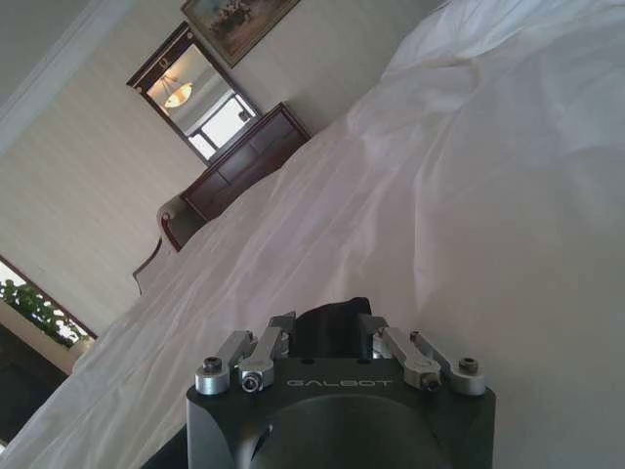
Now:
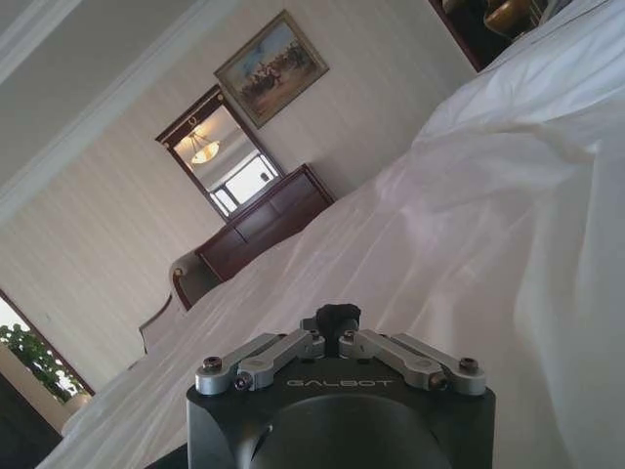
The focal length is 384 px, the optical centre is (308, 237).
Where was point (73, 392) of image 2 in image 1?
[75, 339]
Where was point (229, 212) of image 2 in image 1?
[210, 155]
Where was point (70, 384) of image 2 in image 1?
[71, 332]
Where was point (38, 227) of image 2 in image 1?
[17, 181]
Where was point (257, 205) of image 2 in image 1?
[237, 147]
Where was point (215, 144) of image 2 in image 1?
[187, 86]
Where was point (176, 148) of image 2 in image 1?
[149, 91]
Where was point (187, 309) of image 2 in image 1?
[177, 250]
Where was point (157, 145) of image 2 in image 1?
[129, 89]
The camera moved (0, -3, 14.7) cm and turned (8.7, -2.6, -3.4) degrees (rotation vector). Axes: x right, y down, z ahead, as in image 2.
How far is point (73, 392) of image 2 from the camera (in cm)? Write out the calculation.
Match in image 1: (75, 339)
Lens distortion: small
With the camera's turn undone = (75, 339) rotated by (-8.7, 2.6, 3.4) degrees = (80, 387)
Parallax in x = 80 - 73 = 7 px, too small to triangulate
Estimated depth ≈ 442.7 cm
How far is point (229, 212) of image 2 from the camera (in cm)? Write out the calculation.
Match in image 1: (210, 155)
Lens distortion: small
With the camera's turn undone = (210, 155) rotated by (-8.7, 2.6, 3.4) degrees = (233, 210)
Parallax in x = 233 - 229 = 4 px, too small to triangulate
Estimated depth ≈ 347.5 cm
